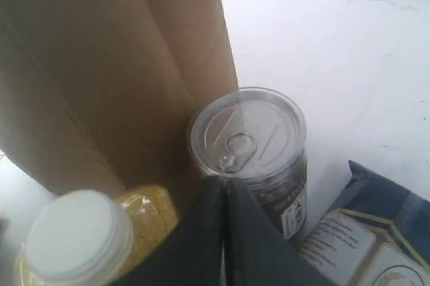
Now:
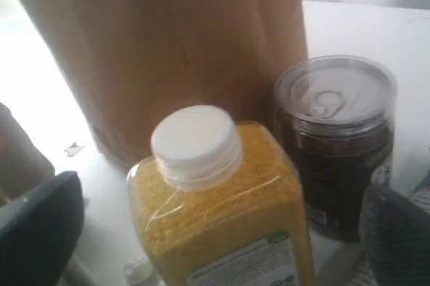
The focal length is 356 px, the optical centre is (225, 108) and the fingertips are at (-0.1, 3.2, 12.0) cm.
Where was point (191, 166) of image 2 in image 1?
[66, 279]
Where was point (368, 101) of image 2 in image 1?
[278, 149]
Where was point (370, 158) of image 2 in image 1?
[279, 203]
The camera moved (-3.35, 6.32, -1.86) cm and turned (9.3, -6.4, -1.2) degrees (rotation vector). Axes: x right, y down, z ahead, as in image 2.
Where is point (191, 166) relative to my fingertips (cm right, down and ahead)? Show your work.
Match in image 1: (66, 279)
Lens distortion: small
Without the rotation = (66, 279) rotated by (-9.3, 6.4, 1.2) degrees = (95, 343)
Disparity in y = 343 - 166 = 177 px
Pixels from centre = 343 - 108 = 235 px
Depth = (focal length * move down - pixels from centre * move ahead) / disparity = (356 * 6.32 - 235 * (-1.86)) / 177 = (2249.92 - (-437.1)) / 177 = 2687.02 / 177 = 15.2 cm
Right of the camera = (x - centre x) * depth / focal length = (191 - 225) * 15.2 / 356 = -1.5 cm
Down from the camera = (y - centre y) * depth / focal length = (166 - 108) * 15.2 / 356 = 2.5 cm
From the fingertips = (right, down, depth) - fingertips = (-1.5, 2.5, 15.2) - (-0.1, 3.2, 12.0) = (-1.4, -0.7, 3.2) cm
Between the fingers? no
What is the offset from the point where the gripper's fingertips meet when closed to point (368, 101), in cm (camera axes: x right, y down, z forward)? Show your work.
Match in image 1: (278, 149)
Lens distortion: small
Without the rotation = (278, 149) rotated by (-9.3, 6.4, 1.2) degrees = (321, 213)
Disparity in y = 213 - 101 = 112 px
Pixels from centre = 213 - 108 = 105 px
Depth = (focal length * move down - pixels from centre * move ahead) / disparity = (356 * 6.32 - 105 * (-1.86)) / 112 = (2249.92 - (-195.3)) / 112 = 2445.22 / 112 = 21.8 cm
Right of the camera: about 8.6 cm
Down from the camera: about -0.4 cm
From the fingertips = (right, down, depth) - fingertips = (8.6, -0.4, 21.8) - (-0.1, 3.2, 12.0) = (8.7, -3.6, 9.8) cm
Between the fingers? no
